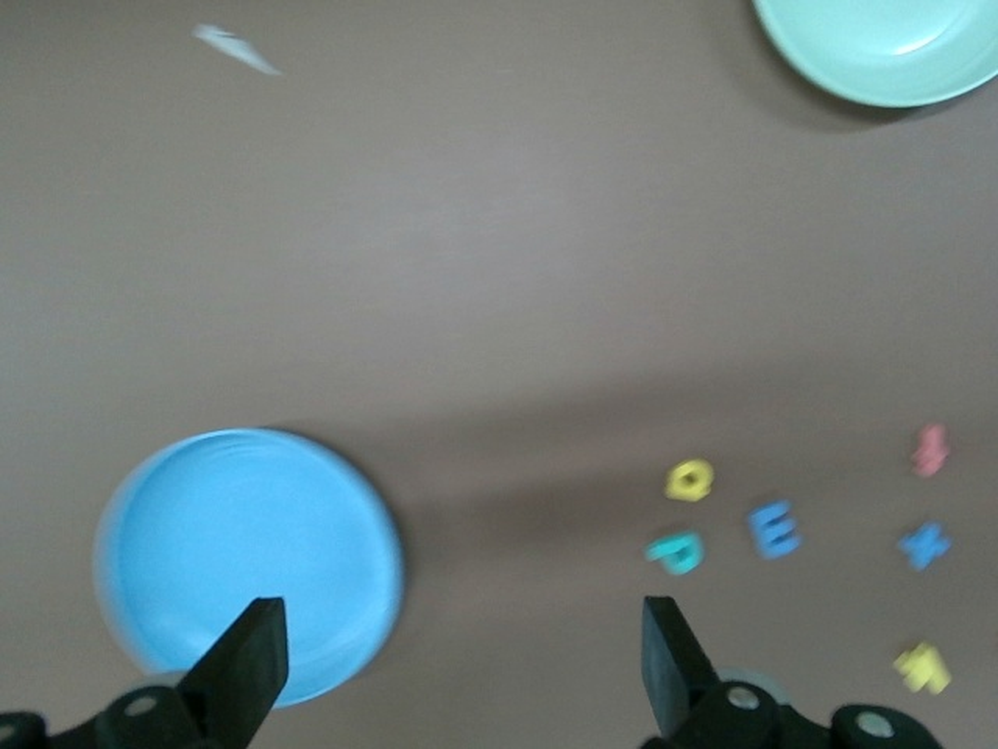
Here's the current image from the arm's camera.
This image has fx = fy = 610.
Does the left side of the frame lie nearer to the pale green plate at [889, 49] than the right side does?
no
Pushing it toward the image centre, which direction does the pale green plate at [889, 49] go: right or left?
left
